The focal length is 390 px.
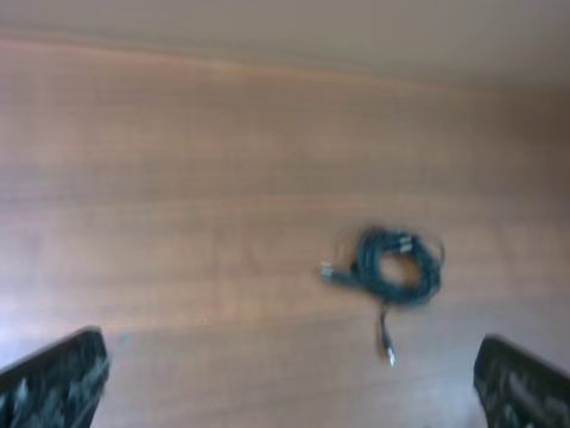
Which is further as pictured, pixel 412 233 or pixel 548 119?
pixel 548 119

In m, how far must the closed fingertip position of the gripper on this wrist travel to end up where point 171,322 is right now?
0.289

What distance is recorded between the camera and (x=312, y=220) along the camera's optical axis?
17.57 inches

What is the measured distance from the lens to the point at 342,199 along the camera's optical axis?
471 mm

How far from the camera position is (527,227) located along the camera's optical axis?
1.704ft

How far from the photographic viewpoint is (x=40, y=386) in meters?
0.072

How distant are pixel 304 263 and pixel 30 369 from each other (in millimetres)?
354

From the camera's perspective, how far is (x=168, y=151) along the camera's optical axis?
44.9cm

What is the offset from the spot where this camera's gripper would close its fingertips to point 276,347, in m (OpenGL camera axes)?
(-0.010, -0.093, -0.270)

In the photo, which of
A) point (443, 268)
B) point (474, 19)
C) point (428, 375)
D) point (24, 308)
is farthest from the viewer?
point (474, 19)

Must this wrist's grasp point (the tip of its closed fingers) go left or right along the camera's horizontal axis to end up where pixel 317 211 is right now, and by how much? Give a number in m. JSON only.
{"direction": "right", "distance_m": 0.037}

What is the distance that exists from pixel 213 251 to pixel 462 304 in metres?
0.288

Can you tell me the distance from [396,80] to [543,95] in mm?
313

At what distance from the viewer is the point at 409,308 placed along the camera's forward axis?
1.371ft

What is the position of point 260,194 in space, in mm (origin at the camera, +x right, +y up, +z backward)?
(-28, 23, -448)

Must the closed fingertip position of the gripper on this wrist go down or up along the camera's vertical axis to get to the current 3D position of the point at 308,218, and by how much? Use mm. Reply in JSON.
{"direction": "up", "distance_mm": 29}

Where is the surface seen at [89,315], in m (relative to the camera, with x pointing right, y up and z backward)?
(-0.172, -0.090, -0.343)

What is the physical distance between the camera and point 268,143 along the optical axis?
0.489 metres

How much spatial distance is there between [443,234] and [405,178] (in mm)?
89

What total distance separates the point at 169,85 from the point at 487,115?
500 mm

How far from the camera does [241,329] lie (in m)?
0.367

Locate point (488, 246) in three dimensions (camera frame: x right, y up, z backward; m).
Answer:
(0.262, -0.042, -0.486)

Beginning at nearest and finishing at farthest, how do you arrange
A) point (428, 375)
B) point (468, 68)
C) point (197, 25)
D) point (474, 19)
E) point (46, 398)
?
point (46, 398) → point (428, 375) → point (197, 25) → point (474, 19) → point (468, 68)

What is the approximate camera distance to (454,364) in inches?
15.61

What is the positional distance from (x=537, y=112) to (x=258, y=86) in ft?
1.647

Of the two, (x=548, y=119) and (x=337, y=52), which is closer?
(x=337, y=52)

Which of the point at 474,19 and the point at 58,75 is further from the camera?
the point at 474,19
